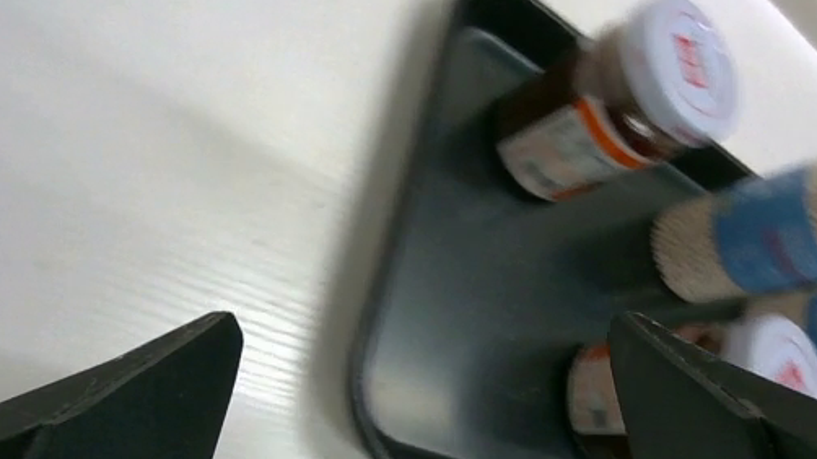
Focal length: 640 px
### How far past the fingertips, in the pointing direction, is the jar at 770,345, in mm?
44

### For this frame, decide whether the end effector is aligned with the bottle at 629,100 to within 50 millimetres. Write 1 for yes and 0 for no.
0

### Q: lateral offset of the red-marked white lid at 676,61 from the end effector's fingertips. Answer in mm. Use signs: + is right.
95

### How should I move, left or right, to get my gripper in line with the jar at 770,345?
right

### Please estimate how far the red-marked white lid at 676,61 lies ahead of the gripper tips along its pointing axis. Answer in mm.
132

